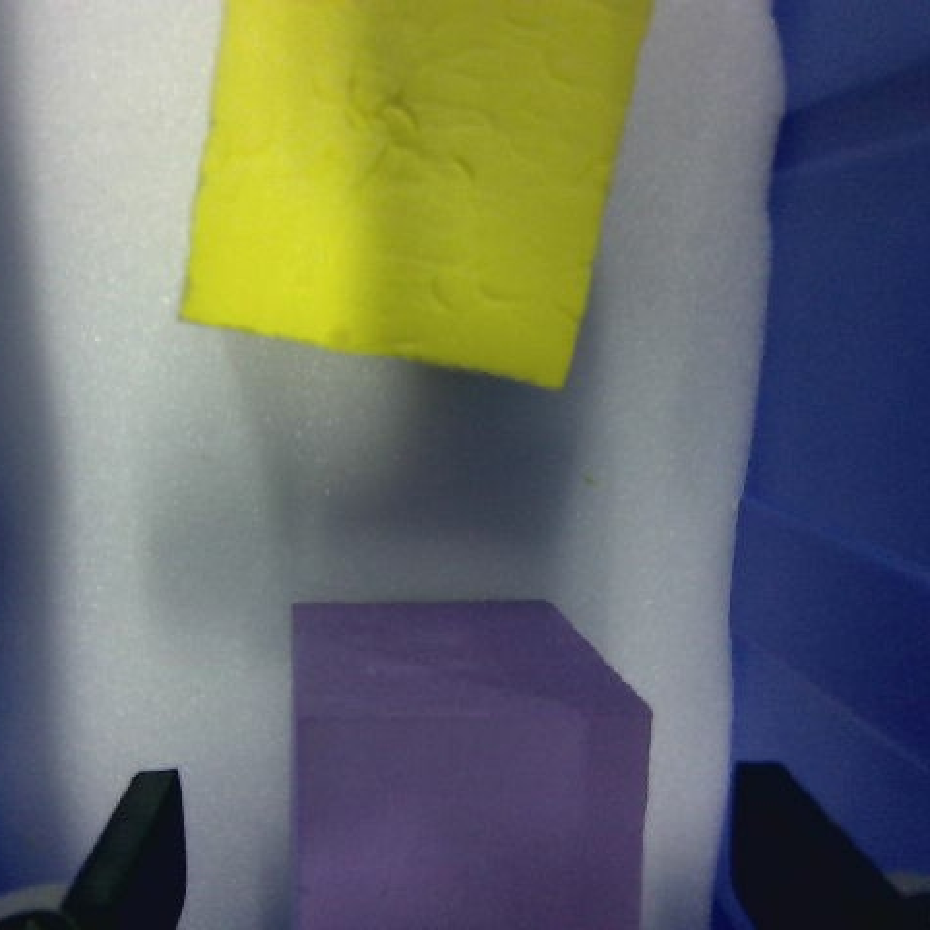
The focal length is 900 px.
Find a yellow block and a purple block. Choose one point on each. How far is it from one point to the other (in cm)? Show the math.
Yellow block: pixel (409, 179), depth ≈ 12.9 cm
Purple block: pixel (471, 758), depth ≈ 14.6 cm
Offset across the image ≈ 8.9 cm
Depth offset = 14.6 - 12.9 = 1.7 cm
Distance = √(offset across the image² + depth offset²) = √(8.9² + 1.7²) = 9.1 cm
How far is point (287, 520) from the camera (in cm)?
19.4
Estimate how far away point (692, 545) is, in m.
0.203
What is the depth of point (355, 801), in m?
0.145
